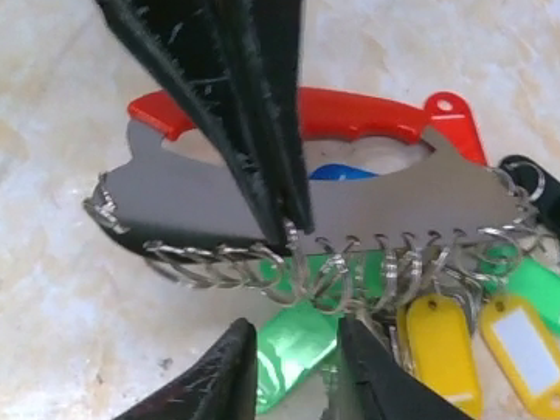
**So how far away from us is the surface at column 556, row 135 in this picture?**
From the viewpoint of this photo, the surface at column 556, row 135 is 257 mm away.

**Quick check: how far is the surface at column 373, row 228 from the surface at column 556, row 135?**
The segment joining the surface at column 373, row 228 and the surface at column 556, row 135 has a length of 122 mm.

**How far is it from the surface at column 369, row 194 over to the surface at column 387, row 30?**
Between the surface at column 369, row 194 and the surface at column 387, row 30, the distance is 105 mm.

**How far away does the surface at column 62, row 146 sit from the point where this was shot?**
Relative to the camera, the surface at column 62, row 146 sits at a depth of 230 mm.

